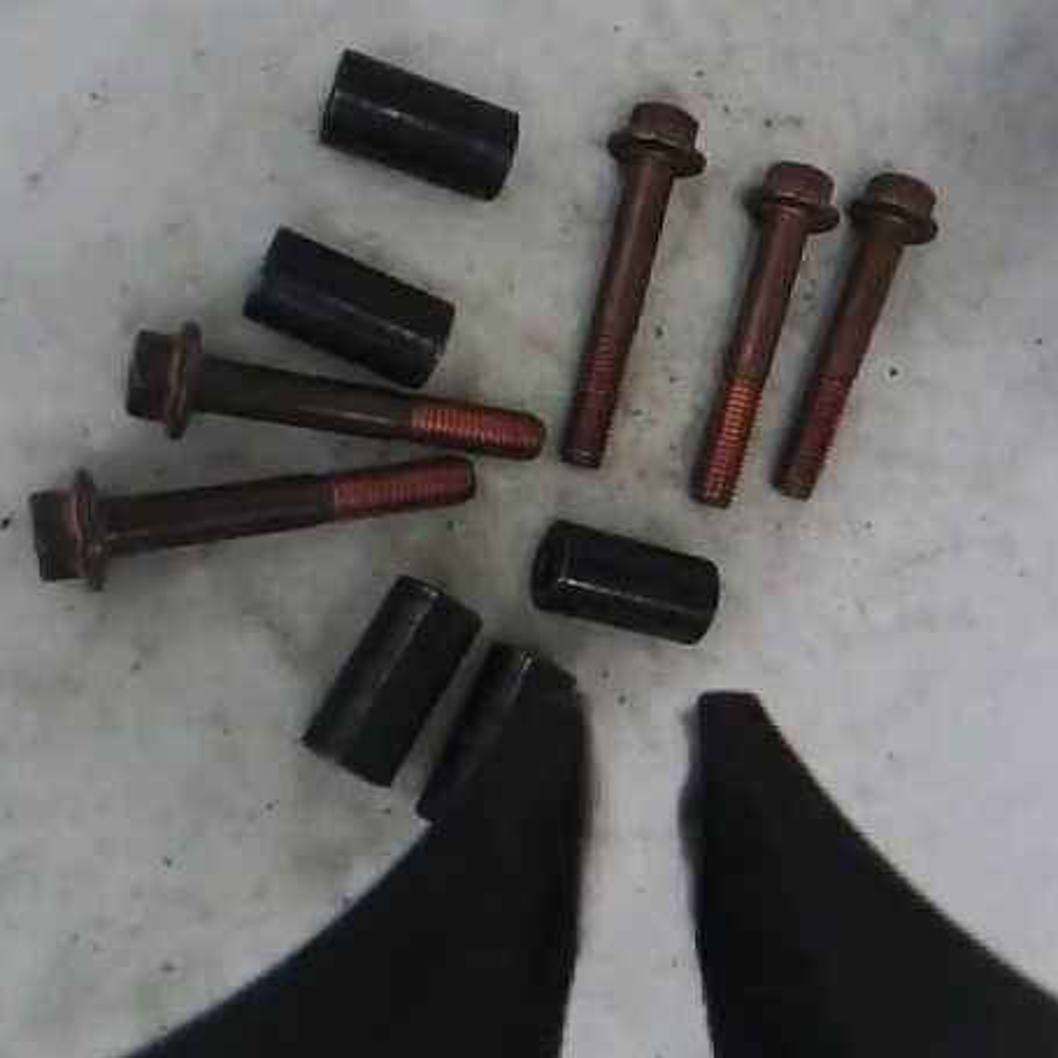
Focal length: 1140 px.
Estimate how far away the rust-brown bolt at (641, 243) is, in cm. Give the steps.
Physical span ~ 6.1 cm
Edge pixels: (615, 413), (664, 105)
Apparent span = sqrt((664 - 615)**2 + (413 - 105)**2) = 312 px
Depth = focal length * physical span / apparent span = 1140 * 6.1 / 312 = 22.3 cm
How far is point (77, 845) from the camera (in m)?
0.193
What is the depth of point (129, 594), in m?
0.198
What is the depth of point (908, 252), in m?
0.263
